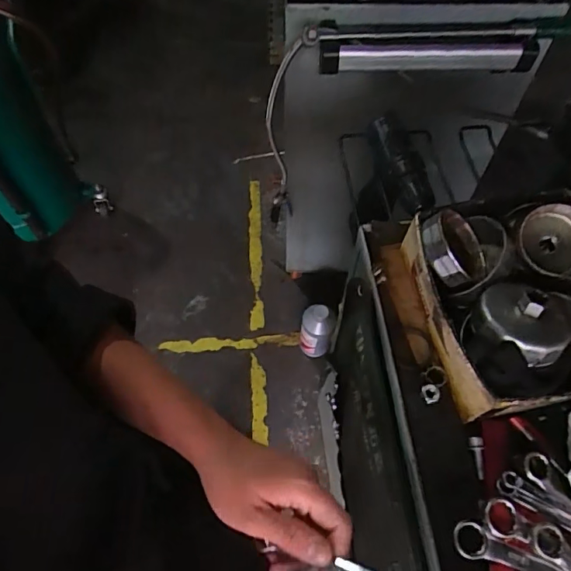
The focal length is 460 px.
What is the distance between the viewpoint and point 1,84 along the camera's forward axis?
4.287 ft

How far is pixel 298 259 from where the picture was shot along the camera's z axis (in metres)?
1.39

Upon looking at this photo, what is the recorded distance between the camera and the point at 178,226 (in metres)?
1.77

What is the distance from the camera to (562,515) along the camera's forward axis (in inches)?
15.54

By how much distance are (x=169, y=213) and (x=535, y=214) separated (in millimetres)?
1508

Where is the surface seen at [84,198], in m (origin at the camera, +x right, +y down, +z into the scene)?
(-0.711, -0.307, 1.647)

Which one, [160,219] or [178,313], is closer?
[178,313]

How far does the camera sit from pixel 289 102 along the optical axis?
913 millimetres

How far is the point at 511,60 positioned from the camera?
762 millimetres

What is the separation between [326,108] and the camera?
2.969 ft

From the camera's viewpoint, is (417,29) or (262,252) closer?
(417,29)

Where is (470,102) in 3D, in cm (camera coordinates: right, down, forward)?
(34.7, -34.4, 87.0)

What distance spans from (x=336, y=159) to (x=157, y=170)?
42.83 inches

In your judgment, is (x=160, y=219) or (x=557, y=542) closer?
(x=557, y=542)

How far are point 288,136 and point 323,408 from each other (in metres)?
0.79

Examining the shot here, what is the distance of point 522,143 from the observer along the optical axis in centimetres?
101.7

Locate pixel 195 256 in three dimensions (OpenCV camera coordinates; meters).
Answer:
(-0.335, -0.108, 1.722)

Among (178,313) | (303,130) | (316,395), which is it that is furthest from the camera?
(178,313)

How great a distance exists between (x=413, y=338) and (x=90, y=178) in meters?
1.53

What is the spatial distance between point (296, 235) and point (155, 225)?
0.70 m

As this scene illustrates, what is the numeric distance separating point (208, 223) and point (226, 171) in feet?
0.81

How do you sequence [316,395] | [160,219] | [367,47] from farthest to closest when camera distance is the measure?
[160,219]
[316,395]
[367,47]

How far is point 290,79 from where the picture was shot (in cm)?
85.2
